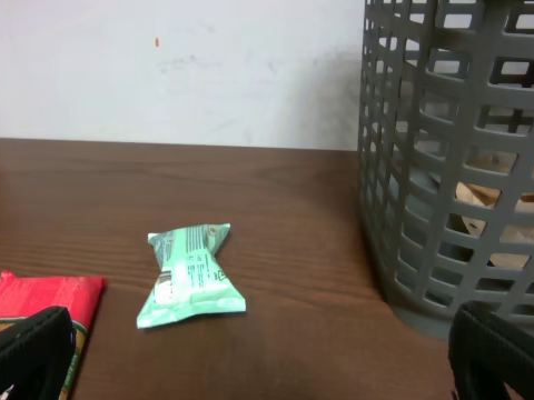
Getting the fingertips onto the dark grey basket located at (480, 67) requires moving 0.115 m to the right, 0.054 m up and 0.113 m forward.
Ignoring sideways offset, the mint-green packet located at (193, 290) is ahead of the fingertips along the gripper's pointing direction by 0.164 m.
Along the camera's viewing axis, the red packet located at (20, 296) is 0.298 m out.
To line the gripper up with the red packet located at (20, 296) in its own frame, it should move 0.185 m to the left and 0.130 m down.
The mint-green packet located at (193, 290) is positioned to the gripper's left.
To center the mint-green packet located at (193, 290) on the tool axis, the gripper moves 0.041 m to the left and 0.125 m down.
